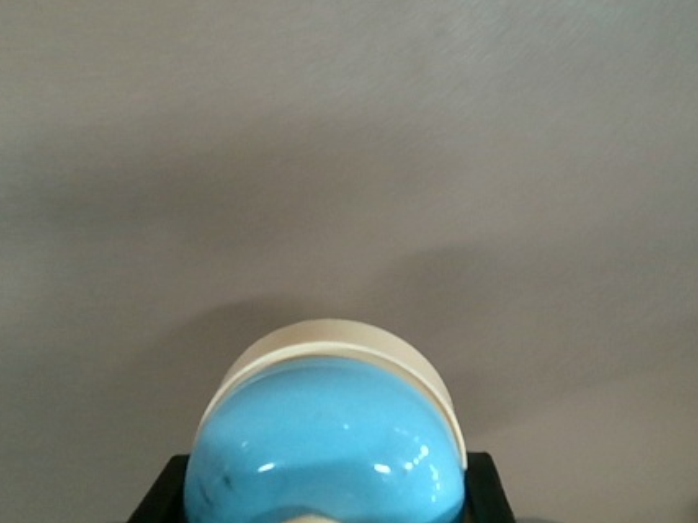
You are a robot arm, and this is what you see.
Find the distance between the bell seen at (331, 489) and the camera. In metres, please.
0.115
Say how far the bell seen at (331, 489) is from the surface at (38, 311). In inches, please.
5.1
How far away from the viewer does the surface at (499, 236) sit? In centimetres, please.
20.2
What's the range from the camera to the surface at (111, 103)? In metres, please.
0.186
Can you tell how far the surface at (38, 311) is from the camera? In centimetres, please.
20.0
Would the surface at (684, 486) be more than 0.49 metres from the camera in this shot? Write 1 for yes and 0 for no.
0
